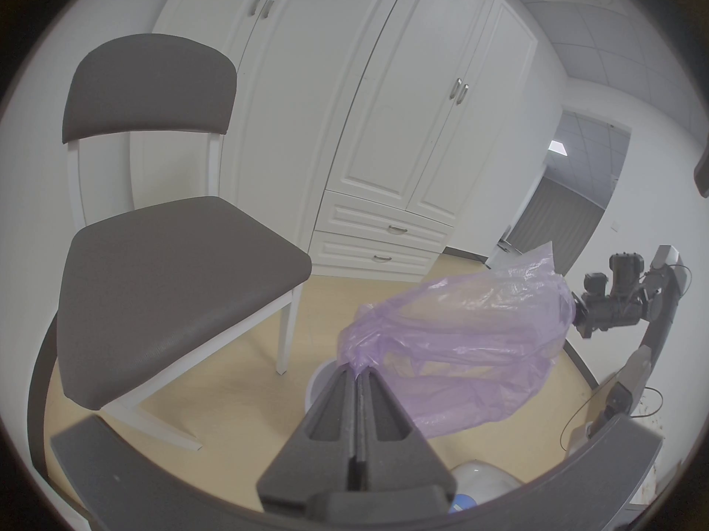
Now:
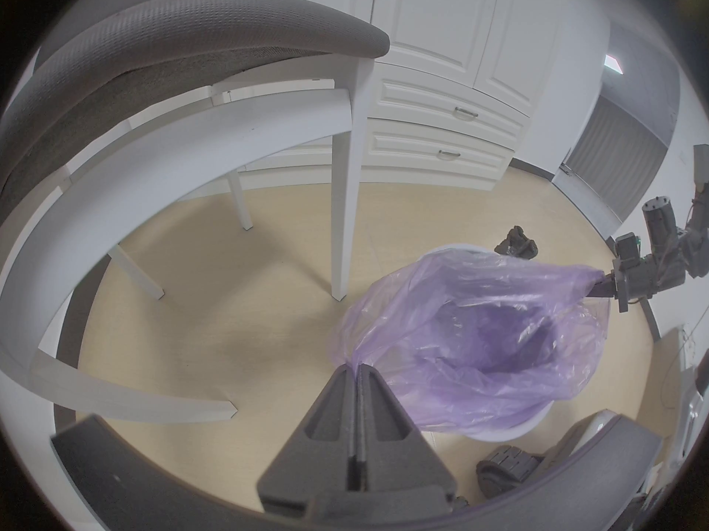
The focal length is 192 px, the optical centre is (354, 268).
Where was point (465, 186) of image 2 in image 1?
[396, 280]
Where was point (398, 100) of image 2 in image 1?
[345, 220]
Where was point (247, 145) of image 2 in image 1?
[246, 326]
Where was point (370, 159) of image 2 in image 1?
[318, 259]
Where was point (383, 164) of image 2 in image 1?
[328, 263]
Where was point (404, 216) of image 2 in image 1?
[339, 308]
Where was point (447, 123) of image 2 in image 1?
[381, 236]
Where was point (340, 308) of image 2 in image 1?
[282, 380]
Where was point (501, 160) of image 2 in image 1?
[428, 260]
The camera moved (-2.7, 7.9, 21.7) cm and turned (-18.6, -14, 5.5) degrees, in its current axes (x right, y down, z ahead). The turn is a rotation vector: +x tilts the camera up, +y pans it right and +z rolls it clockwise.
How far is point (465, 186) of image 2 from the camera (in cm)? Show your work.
Same point in image 1: (396, 280)
Lens distortion: too large to triangulate
Depth ≈ 84.3 cm
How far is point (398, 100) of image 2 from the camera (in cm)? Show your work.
Same point in image 1: (345, 220)
Lens distortion: too large to triangulate
Depth ≈ 48.7 cm
